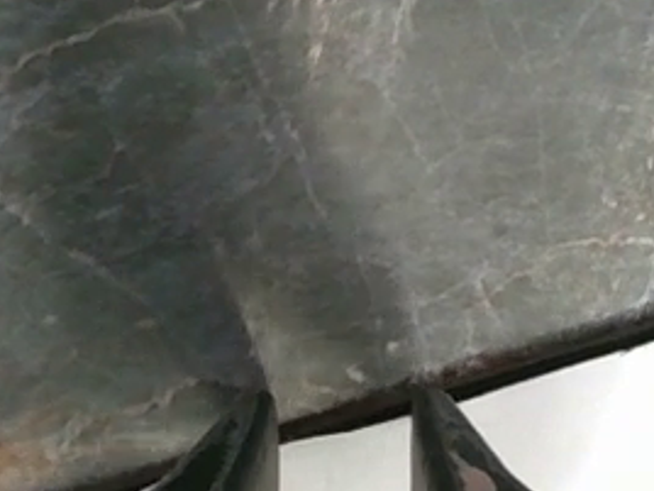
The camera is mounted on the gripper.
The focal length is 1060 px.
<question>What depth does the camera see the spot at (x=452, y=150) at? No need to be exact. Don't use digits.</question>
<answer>one hundred thirty-seven millimetres</answer>
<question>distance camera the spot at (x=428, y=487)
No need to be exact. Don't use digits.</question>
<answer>one hundred twenty-six millimetres</answer>
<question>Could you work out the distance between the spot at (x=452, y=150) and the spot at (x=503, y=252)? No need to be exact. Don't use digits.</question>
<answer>nineteen millimetres</answer>
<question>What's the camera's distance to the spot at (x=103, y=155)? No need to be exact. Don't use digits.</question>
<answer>one hundred twenty-seven millimetres</answer>
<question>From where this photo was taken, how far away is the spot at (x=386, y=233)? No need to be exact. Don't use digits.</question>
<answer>one hundred forty-one millimetres</answer>
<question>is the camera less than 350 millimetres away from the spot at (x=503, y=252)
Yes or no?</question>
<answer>yes</answer>
